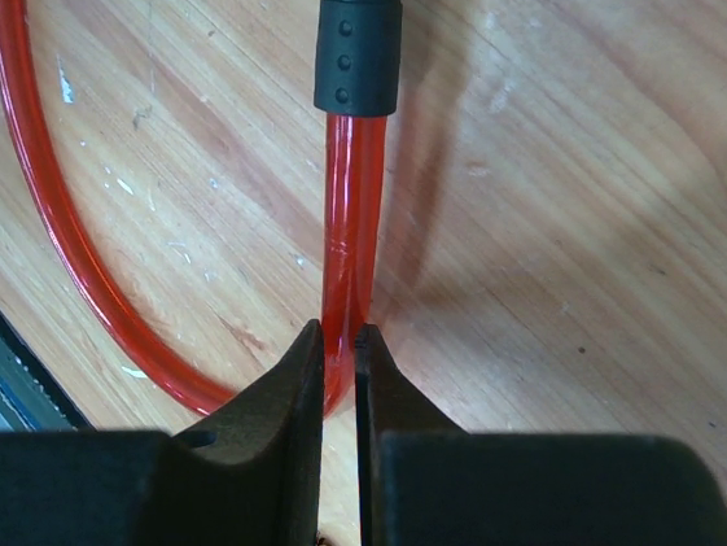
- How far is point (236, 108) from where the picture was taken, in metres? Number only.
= 0.160
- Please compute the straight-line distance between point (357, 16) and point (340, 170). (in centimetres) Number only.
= 3.3
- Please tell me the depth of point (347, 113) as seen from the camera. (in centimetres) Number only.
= 11.6
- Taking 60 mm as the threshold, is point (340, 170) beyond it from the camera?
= Yep.
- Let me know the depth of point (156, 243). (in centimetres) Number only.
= 21.8
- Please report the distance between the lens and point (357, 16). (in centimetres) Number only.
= 10.9
